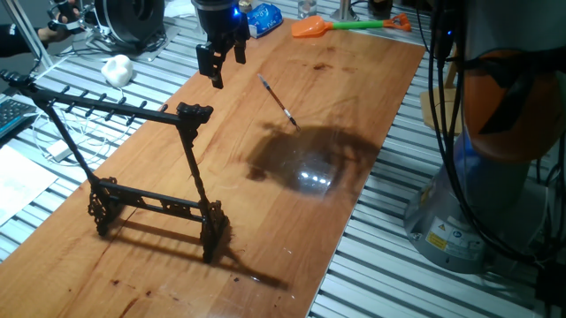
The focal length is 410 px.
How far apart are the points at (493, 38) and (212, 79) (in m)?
0.493
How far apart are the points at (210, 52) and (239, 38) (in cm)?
9.2
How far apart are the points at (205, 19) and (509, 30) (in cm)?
47.8
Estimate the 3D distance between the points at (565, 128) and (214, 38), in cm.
55.4
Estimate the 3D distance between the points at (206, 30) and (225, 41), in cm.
4.2
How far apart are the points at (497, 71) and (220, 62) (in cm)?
47.4
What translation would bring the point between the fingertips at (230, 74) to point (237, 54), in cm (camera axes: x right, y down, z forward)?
1.3, -4.5, 1.2
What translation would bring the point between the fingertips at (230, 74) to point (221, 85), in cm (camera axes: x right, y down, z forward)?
-1.2, 2.9, -3.8
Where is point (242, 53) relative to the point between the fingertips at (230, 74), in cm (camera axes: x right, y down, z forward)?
2.5, -4.5, 0.3
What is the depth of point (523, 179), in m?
0.530
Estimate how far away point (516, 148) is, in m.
0.494
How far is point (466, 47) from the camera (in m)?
0.504
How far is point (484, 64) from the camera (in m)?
0.485
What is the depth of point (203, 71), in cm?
75.8
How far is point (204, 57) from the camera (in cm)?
74.2
